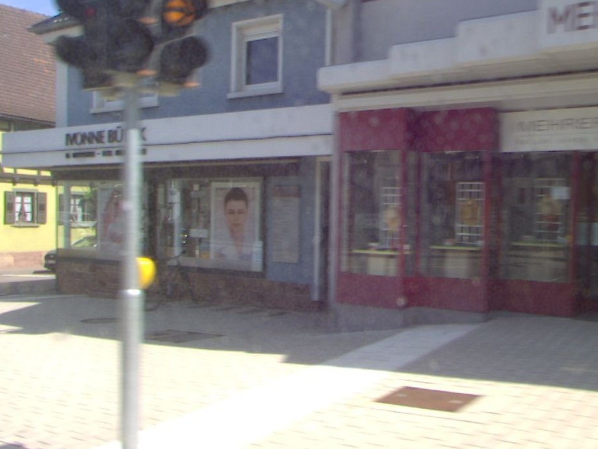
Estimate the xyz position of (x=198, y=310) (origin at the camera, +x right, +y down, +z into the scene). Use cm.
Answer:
(-192, 161, 1278)

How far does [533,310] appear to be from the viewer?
314 inches

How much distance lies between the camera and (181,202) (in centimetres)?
2580

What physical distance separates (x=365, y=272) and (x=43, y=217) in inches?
1050

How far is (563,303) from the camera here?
8.50 meters

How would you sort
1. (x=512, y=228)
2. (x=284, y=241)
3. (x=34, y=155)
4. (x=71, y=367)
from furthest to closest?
(x=34, y=155) → (x=284, y=241) → (x=512, y=228) → (x=71, y=367)

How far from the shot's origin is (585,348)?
626cm

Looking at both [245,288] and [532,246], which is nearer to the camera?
[532,246]

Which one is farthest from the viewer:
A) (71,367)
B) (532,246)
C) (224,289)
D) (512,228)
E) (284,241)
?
(224,289)

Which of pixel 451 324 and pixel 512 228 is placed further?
pixel 512 228

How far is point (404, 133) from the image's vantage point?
8723mm

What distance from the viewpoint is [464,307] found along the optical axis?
28.1 ft

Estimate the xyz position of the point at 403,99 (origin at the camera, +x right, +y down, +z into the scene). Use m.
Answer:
(1.36, -1.55, 8.16)

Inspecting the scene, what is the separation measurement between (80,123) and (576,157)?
654cm

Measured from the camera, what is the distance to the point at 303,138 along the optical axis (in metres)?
10.9

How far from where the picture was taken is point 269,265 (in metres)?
12.8

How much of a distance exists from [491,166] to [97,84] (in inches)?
424

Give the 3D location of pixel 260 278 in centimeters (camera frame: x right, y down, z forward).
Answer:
(-73, 103, 1293)

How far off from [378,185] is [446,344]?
4009 millimetres

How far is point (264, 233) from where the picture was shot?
1289cm

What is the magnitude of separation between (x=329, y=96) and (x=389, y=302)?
2.89 meters

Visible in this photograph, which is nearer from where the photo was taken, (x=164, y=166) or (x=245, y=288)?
(x=245, y=288)

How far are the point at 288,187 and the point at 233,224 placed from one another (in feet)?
7.30
